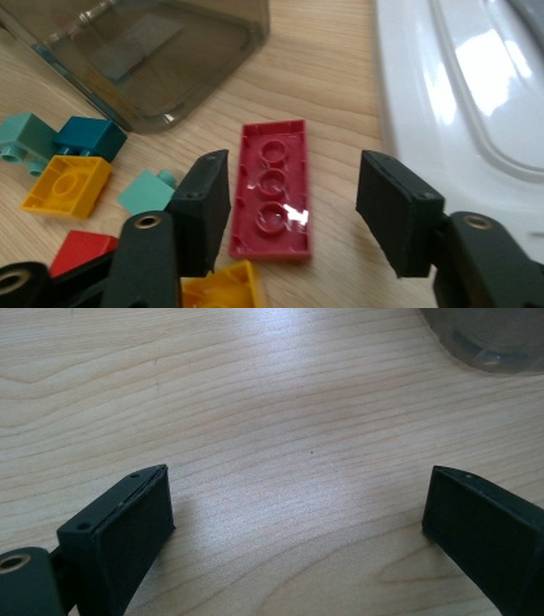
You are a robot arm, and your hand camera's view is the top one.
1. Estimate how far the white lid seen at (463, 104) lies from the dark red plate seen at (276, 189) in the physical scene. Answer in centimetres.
Straight line: 9.8 centimetres.
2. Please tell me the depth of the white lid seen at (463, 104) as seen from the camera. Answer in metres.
It's 0.132 metres away.
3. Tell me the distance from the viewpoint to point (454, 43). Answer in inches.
Its depth is about 6.1 inches.
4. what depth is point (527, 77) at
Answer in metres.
Roughly 0.132 metres.
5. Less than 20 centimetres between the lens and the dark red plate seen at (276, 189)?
Yes.
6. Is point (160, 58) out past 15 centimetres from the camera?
Yes.
